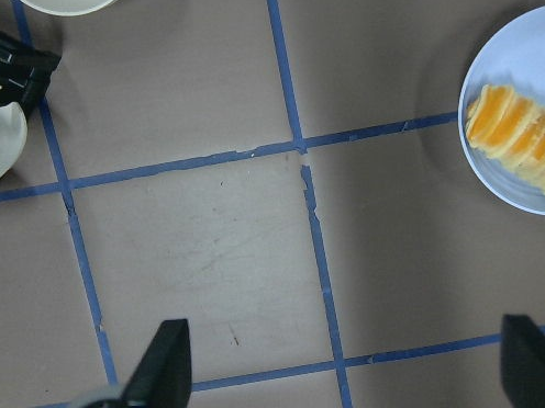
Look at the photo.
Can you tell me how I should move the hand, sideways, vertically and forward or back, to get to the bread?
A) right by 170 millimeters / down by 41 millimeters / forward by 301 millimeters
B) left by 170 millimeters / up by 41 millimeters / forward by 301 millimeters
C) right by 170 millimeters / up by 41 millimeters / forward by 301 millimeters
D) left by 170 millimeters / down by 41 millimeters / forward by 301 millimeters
C
